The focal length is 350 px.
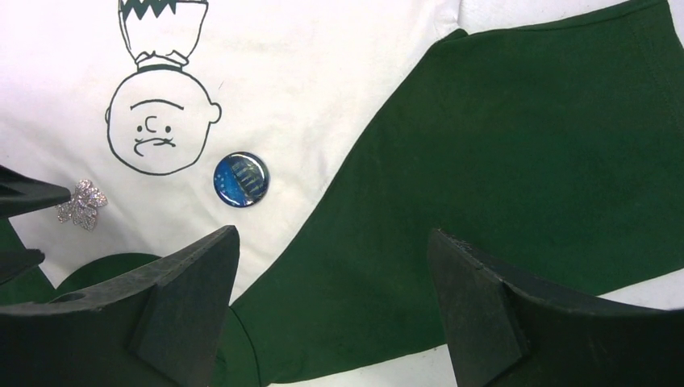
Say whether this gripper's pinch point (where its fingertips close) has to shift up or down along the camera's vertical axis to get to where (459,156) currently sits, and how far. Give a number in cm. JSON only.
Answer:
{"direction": "up", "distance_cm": 4.4}

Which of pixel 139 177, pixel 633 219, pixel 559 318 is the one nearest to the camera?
pixel 559 318

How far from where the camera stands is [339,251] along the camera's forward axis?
26.4 cm

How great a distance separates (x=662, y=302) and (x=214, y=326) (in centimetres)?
29.1

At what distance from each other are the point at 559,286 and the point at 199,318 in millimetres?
100

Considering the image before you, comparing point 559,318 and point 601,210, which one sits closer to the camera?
point 559,318

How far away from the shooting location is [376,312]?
0.857 ft

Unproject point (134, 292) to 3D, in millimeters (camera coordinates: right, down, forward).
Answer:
(-46, 22, 77)

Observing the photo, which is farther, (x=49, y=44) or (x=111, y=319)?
(x=49, y=44)

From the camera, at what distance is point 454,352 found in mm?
116

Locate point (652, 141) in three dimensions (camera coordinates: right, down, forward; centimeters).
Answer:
(21.3, -3.5, 23.5)

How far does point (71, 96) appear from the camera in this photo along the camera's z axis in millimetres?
298

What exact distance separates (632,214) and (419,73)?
176 mm

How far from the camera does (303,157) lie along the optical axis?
27.0 centimetres

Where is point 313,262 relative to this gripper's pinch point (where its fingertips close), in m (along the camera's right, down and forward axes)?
(-0.017, 0.035, 0.118)

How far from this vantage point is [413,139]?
0.257m

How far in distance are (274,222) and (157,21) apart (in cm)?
19.4

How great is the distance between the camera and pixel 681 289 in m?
0.236

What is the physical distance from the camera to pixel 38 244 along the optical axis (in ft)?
0.992

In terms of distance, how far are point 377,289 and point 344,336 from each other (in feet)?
0.147

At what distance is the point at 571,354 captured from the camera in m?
0.059

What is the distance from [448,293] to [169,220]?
0.789ft

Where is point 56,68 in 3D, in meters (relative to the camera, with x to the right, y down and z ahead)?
(-0.245, -0.108, 0.300)

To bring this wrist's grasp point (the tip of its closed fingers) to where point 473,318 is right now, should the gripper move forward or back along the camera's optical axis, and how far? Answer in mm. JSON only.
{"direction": "back", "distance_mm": 49}

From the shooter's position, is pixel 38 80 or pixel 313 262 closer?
pixel 313 262

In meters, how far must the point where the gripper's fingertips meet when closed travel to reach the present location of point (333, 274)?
0.124

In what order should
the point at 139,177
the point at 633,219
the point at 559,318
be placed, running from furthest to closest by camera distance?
the point at 139,177 → the point at 633,219 → the point at 559,318
